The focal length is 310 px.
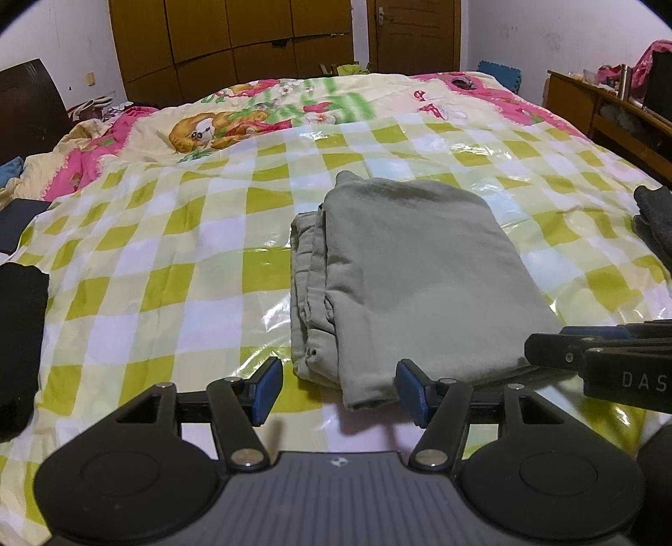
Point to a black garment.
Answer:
[21,336]

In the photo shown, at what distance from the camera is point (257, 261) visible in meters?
0.293

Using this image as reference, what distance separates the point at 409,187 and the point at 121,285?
320 mm

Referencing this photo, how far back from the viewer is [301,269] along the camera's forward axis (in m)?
0.259

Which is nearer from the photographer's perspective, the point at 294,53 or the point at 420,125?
the point at 420,125

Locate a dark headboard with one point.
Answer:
[30, 105]

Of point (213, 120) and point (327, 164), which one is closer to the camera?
point (327, 164)

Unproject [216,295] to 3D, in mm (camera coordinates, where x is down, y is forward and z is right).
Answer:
(5, 270, -110)

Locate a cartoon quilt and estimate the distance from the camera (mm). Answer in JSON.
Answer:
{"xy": [251, 113], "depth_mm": 663}

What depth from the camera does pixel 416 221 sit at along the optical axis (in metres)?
0.280

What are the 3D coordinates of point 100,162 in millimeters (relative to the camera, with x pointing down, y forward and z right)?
(-315, 556, -586)

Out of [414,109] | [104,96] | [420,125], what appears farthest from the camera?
[104,96]

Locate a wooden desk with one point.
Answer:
(596,109)

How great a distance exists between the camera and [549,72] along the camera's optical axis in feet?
3.480

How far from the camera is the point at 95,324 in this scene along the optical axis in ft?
0.815

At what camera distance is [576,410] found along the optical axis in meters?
0.161

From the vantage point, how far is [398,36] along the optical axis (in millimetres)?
2084

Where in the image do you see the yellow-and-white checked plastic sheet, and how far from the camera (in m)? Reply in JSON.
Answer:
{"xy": [167, 273], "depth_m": 0.293}

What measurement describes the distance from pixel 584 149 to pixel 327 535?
0.825m

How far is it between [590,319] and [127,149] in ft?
3.568

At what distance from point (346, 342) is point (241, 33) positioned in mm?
2319

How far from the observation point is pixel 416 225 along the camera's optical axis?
27.8cm
